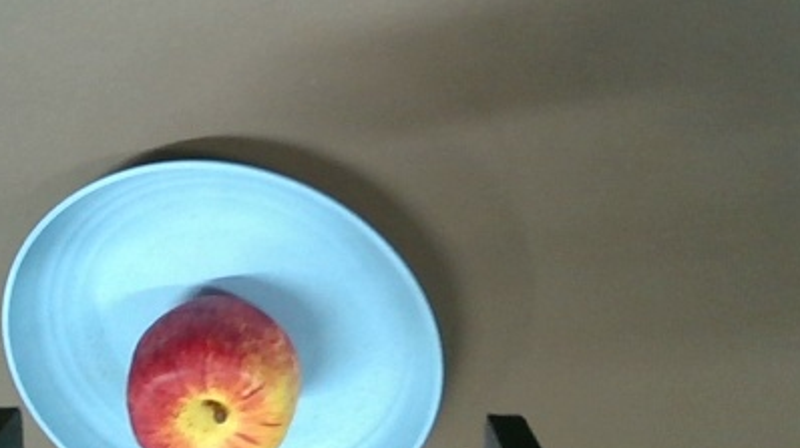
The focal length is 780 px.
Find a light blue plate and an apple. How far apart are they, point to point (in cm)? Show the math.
Light blue plate: pixel (151, 236), depth: about 34.9 cm
Apple: pixel (214, 376), depth: about 30.2 cm
Gap across the image: about 6.0 cm
Depth gap = 34.9 - 30.2 = 4.7 cm
Distance = sqrt(gap across the image^2 + depth gap^2) = sqrt(6.0^2 + 4.7^2) = 7.6 cm
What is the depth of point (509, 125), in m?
0.311
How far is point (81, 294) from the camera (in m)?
0.365
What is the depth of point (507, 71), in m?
0.302
